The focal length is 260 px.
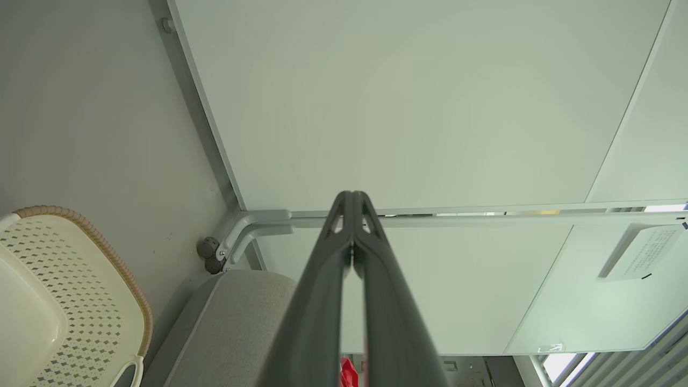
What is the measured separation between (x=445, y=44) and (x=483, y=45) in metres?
0.087

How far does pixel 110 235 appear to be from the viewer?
1.659ft

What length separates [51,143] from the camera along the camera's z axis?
0.407 metres

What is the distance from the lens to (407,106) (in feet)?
2.269

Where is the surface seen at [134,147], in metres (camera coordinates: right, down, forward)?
(-0.465, -0.083, 0.570)

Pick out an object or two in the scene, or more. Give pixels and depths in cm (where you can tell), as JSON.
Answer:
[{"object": "basket", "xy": [64, 300], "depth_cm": 39.3}, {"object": "clothing", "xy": [348, 373]}, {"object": "seat", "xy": [236, 322], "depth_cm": 58.1}]

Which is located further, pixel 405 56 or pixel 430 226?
pixel 430 226

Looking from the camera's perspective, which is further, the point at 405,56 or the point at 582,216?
the point at 582,216

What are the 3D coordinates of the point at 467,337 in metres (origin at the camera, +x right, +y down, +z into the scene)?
(0.632, 0.782, 1.317)

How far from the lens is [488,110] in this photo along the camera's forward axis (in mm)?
680

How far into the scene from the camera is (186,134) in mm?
744

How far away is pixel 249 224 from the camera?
91.5 centimetres

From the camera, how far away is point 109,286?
1.264 ft

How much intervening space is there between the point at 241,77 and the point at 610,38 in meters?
0.881

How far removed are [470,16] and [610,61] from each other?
361 millimetres

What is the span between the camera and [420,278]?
1070 mm

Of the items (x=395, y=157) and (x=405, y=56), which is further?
(x=395, y=157)

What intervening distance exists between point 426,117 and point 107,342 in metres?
0.805
